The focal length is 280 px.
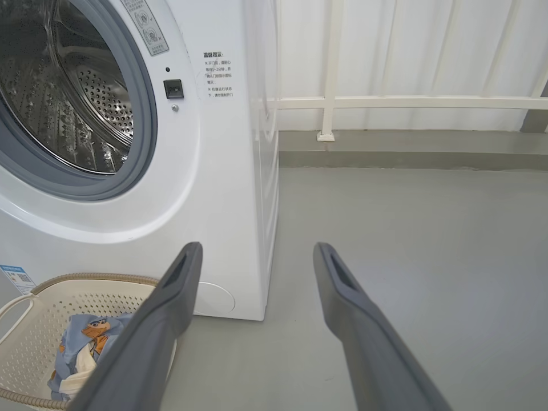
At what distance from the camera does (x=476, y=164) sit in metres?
1.07

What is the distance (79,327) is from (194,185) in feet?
1.03

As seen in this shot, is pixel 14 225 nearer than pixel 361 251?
Yes

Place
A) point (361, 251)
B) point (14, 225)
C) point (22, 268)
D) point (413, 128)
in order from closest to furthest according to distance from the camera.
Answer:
point (14, 225) < point (22, 268) < point (361, 251) < point (413, 128)

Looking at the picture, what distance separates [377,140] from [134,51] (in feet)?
3.37

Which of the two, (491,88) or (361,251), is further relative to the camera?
(491,88)

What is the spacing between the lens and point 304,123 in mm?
1174

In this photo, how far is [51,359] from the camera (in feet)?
1.54

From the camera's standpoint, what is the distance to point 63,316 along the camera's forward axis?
1.649 ft

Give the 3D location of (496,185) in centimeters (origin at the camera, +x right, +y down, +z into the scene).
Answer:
(73.9, -6.6, 98.8)

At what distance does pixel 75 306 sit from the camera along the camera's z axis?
1.691 feet

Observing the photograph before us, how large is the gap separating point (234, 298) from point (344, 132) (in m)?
0.94

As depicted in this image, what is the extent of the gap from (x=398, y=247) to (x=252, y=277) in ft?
1.46

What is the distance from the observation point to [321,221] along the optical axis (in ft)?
2.76

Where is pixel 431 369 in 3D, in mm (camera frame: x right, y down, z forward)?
(263, 274, 489)

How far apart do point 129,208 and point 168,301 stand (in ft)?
1.35

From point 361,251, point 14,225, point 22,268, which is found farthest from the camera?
point 361,251

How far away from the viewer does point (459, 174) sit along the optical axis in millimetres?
1058

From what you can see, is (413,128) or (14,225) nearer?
(14,225)

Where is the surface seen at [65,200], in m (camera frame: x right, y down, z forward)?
(-0.340, -0.008, 0.428)

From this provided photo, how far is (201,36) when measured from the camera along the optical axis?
0.27m

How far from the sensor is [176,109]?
0.33 m

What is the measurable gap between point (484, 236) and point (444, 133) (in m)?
0.57
